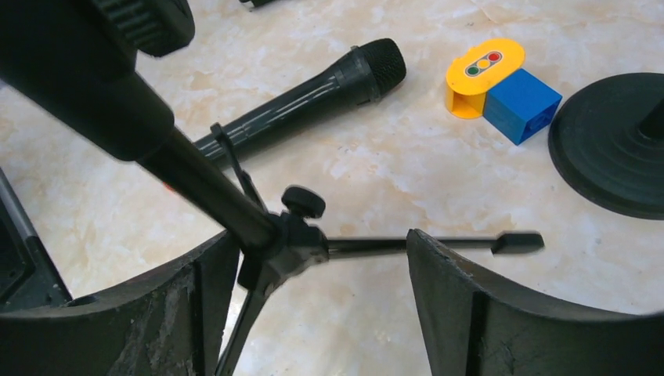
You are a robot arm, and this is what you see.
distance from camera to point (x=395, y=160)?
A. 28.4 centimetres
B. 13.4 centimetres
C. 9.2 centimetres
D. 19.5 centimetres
A. 28.4 centimetres
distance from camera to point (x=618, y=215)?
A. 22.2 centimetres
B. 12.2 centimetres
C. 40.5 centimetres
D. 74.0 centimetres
A. 22.2 centimetres
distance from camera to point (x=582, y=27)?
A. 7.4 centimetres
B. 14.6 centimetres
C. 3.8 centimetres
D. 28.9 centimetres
D. 28.9 centimetres
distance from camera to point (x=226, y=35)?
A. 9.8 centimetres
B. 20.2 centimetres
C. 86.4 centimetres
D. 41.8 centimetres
D. 41.8 centimetres
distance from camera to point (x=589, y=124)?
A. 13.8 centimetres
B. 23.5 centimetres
B. 23.5 centimetres
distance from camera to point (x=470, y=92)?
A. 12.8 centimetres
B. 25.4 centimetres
B. 25.4 centimetres
